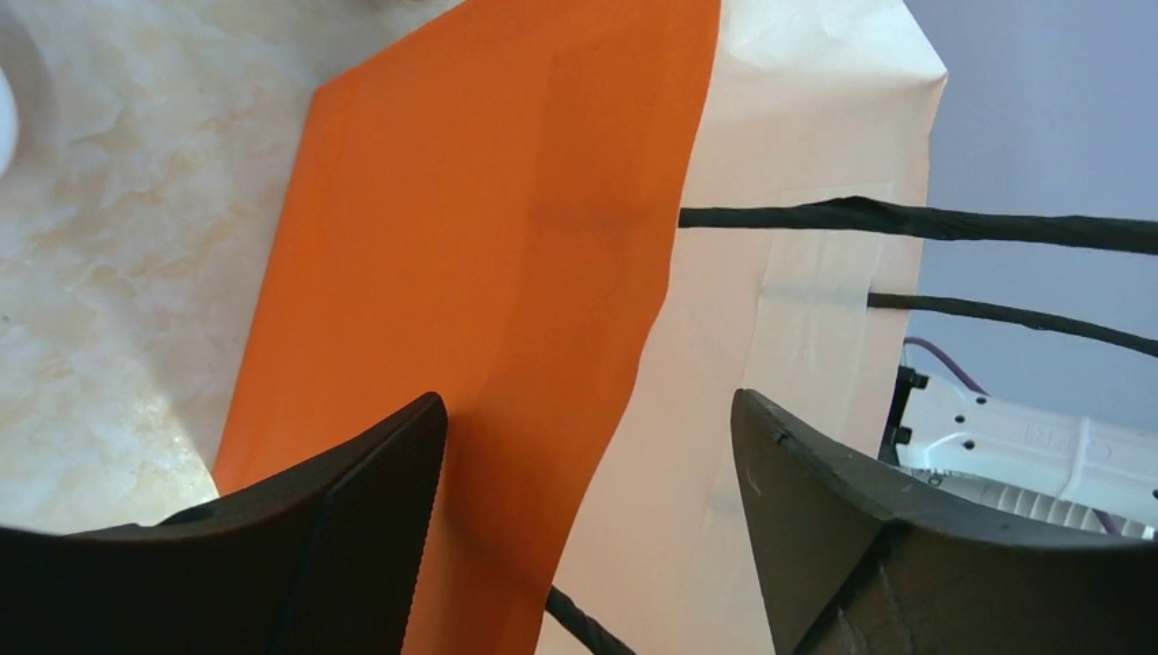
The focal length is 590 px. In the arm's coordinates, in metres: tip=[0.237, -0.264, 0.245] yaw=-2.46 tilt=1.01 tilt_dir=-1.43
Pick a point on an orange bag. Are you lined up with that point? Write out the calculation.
Orange bag: at (471, 255)
Going straight down, the gripper lands at: (325, 344)
Offset right in the image: about -0.020 m (as if seen from straight overhead; perspective puts the point's pixel right of the landing spot)
Offset up in the image: about 0.037 m
Image right, in the arm's axes = (cos(yaw), sin(yaw)) = (cos(-2.46), sin(-2.46)) = (-0.777, -0.630)
Image up, in the arm's axes = (-sin(yaw), cos(yaw)) = (0.630, -0.777)
Move = offset right * image right + offset up * image up = -0.020 * (-0.777, -0.630) + 0.037 * (0.630, -0.777) = (0.039, -0.016) m
Goal = tip + move = (0.237, -0.264) + (0.039, -0.016) = (0.276, -0.280) m
Distance to move = sqrt(0.039^2 + (-0.016)^2) = 0.042 m
Lined up (within 0.02 m)? 0.042 >= 0.02, so no
